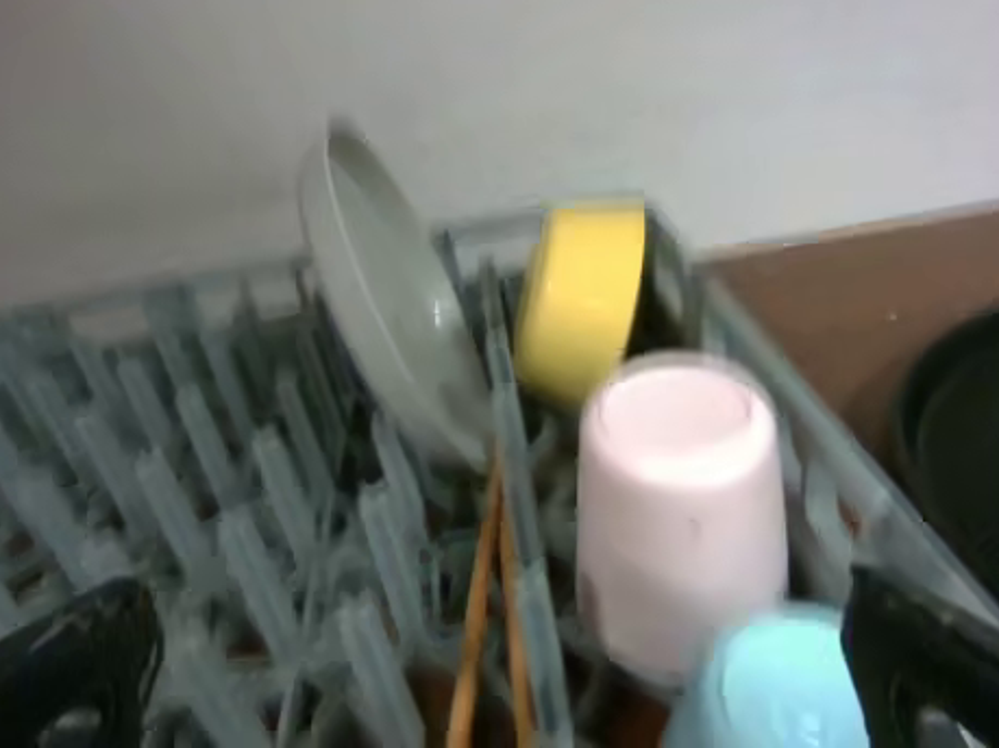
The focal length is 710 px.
the yellow bowl seen at x=588, y=255 approach depth from the fingertips	25.8 cm
the yellow bowl seen at x=588, y=255 horizontal side vs hand	right
